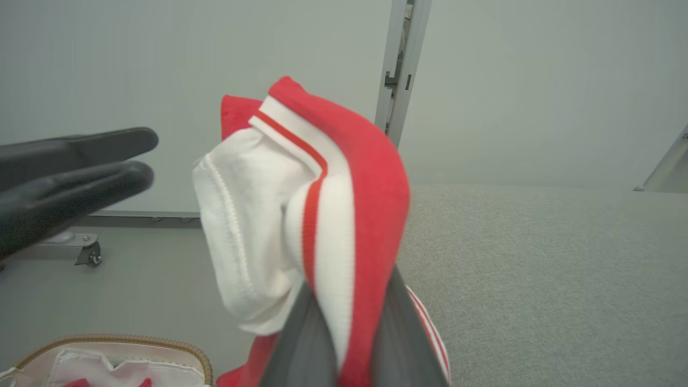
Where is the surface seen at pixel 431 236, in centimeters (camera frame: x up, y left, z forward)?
(-6.1, -12.1, 36.4)

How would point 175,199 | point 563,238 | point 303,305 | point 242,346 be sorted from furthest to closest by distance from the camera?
point 175,199 → point 242,346 → point 563,238 → point 303,305

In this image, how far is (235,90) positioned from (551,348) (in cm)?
68.4

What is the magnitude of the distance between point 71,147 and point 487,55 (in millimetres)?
739

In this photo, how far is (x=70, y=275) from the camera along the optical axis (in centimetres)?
63.5

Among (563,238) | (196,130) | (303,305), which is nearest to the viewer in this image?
(303,305)

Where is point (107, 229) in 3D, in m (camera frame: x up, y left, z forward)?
(-0.114, 0.718, 0.779)

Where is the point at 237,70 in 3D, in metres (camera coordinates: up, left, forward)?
(0.271, 0.236, 0.583)

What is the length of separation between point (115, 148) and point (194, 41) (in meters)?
0.562

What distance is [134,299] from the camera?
0.607m

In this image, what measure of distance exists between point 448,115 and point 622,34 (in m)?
0.452

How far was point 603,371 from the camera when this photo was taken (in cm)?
21.6

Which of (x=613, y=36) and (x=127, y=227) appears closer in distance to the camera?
(x=613, y=36)

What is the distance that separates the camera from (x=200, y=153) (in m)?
0.672

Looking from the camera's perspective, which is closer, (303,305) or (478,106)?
(303,305)

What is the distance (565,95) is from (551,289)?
634mm

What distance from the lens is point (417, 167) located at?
766 millimetres

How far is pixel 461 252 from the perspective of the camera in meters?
0.336

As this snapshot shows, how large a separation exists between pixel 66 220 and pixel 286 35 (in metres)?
0.594

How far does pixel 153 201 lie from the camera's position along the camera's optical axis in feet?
2.411

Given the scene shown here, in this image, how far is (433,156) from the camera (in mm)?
748

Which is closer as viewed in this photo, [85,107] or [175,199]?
[85,107]

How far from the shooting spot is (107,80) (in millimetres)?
562
